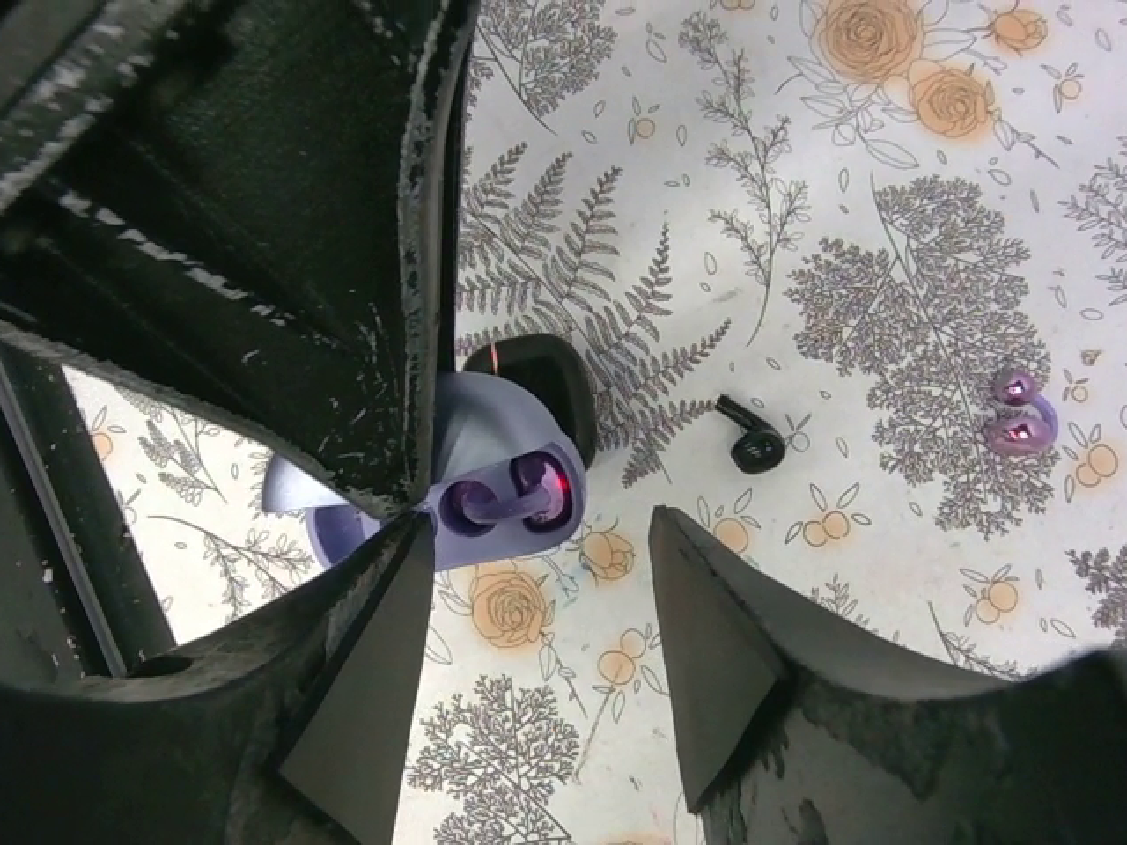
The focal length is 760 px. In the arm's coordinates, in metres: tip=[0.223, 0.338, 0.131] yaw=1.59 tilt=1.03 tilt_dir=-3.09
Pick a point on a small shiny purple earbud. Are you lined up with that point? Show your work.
Small shiny purple earbud: pixel (1022, 435)
Spot straight below the gripper: (545, 527)
Offset right in the image ≈ 0.153 m
Offset up in the image ≈ 0.032 m
Image right, in the arm's axes = (cos(yaw), sin(yaw)) = (cos(1.59), sin(1.59)) = (-0.019, 1.000)
Image up, in the arm's axes = (-sin(yaw), cos(yaw)) = (-1.000, -0.019)
Move = offset right × image right + offset up × image up = 0.153 × (-0.019, 1.000) + 0.032 × (-1.000, -0.019) = (-0.035, 0.152) m
New position = tip + move = (0.223, 0.338) + (-0.035, 0.152) = (0.188, 0.490) m
Distance to move = √((-0.035)² + 0.152²) = 0.156 m
Lined up (within 0.02 m)? 0.156 ≥ 0.02, so no
